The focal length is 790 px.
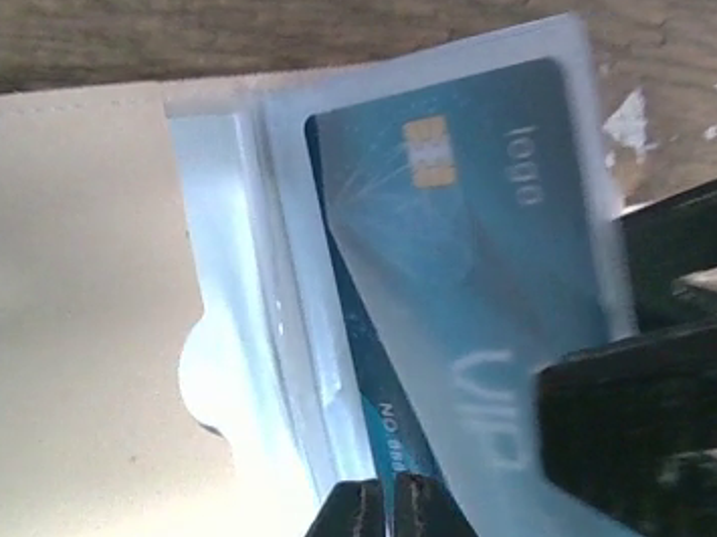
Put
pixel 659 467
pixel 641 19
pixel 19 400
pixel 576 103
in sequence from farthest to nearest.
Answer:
pixel 641 19
pixel 19 400
pixel 576 103
pixel 659 467

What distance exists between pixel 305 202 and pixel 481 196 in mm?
45

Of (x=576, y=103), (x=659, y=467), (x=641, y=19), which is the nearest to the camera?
(x=659, y=467)

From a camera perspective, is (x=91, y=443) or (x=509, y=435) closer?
(x=509, y=435)

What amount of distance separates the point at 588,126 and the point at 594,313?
0.025 metres

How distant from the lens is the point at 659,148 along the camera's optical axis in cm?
20.0

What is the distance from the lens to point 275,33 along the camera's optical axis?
153 millimetres

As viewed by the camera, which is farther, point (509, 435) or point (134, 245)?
point (134, 245)

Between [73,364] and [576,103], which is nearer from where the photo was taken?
[576,103]

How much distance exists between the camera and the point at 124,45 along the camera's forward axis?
0.140m

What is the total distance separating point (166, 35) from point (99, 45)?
0.48 inches

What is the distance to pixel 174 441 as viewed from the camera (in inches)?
5.59

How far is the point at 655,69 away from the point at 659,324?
0.108 m

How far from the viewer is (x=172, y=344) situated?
0.143 m

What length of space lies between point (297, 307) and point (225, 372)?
1.8 centimetres

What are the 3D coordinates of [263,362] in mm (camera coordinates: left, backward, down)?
(17, -148, 17)

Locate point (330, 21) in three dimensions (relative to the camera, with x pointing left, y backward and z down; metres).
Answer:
(0.006, -0.158, -0.050)

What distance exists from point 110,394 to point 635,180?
0.438ft

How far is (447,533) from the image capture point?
76mm

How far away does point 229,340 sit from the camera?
14.6 centimetres

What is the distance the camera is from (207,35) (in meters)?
0.146

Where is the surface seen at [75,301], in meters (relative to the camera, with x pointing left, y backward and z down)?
(0.048, -0.136, 0.006)

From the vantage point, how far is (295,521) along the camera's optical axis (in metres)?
0.151
